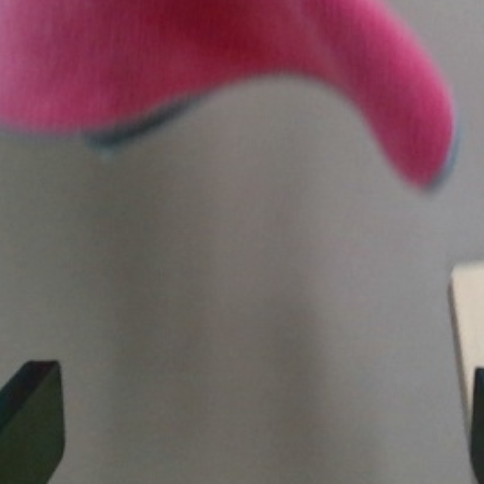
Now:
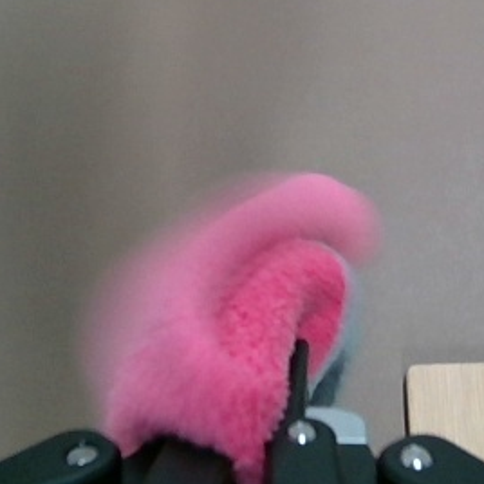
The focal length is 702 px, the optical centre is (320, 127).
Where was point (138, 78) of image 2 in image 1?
hidden
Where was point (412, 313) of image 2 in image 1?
[453, 227]
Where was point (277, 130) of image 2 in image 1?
[324, 93]
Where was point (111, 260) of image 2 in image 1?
[189, 208]
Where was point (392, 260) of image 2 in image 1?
[432, 187]
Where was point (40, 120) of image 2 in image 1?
hidden
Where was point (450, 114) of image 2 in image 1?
[473, 66]
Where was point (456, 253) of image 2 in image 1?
out of view
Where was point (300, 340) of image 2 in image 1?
on the gripper
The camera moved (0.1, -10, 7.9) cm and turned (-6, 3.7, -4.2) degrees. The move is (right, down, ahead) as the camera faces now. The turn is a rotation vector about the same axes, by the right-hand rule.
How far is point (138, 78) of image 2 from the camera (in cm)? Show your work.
Match in image 1: hidden, so can't triangulate
Depth ≈ 56.9 cm
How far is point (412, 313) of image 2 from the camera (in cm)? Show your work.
Match in image 1: (453, 227)
Lens distortion: small
Corrected for the turn = (453, 227) rotated by (6, -3.7, 4.2) degrees = (401, 160)
Parallax in y = 160 - 313 = -153 px
Pixels from centre = 160 - 127 = 33 px
Depth = (focal length * move down - pixels from centre * move ahead) / parallax = (702 * (-10) - 33 * 7.9) / (-153) = (-7020 - 260.7) / (-153) = -7280.7 / (-153) = 47.6 cm
